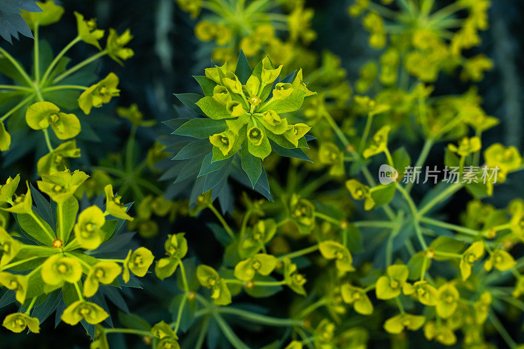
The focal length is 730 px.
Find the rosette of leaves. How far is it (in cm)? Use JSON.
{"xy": [236, 129], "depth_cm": 22.9}
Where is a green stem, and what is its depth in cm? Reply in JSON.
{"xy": [79, 66], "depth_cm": 27.3}
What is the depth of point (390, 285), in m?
0.262
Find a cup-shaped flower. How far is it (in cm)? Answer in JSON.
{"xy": [52, 119], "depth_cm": 25.0}
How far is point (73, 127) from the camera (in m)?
0.254
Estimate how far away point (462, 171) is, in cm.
28.0
